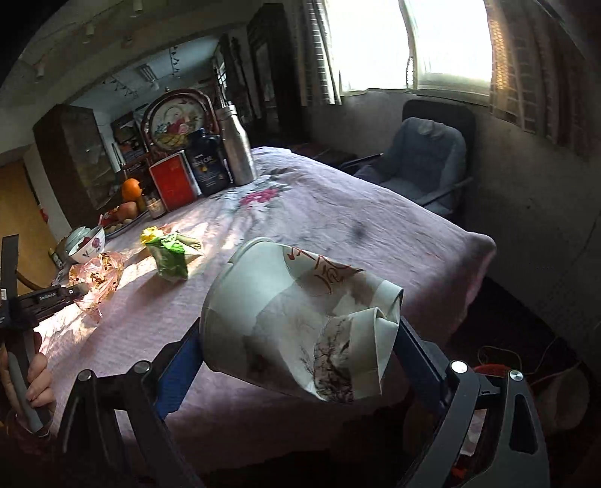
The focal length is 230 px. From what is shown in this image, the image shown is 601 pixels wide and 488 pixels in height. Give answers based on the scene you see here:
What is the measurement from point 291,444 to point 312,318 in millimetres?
154

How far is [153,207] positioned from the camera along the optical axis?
0.543m

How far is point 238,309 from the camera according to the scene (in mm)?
95

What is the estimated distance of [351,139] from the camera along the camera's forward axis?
4.660ft

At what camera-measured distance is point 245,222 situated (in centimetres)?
39.0

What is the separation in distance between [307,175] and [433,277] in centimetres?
35.8

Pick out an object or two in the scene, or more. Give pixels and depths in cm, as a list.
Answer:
- crushed white paper cup (293, 323): 9.5 cm
- grey-blue padded chair (421, 158): 85.6 cm

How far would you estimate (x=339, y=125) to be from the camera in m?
1.447

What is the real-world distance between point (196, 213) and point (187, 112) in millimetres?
442

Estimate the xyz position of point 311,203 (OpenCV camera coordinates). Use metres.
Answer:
(0.016, -0.090, 0.395)

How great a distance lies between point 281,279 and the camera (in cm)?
10.8

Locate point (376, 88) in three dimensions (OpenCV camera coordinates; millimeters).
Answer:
(409, -921, 983)

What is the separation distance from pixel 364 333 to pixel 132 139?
570.4 centimetres

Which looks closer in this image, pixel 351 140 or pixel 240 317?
pixel 240 317

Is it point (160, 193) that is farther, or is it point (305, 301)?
point (160, 193)

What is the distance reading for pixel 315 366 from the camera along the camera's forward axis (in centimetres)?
8.7

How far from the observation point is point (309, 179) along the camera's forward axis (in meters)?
0.467

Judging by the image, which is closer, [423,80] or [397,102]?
[423,80]
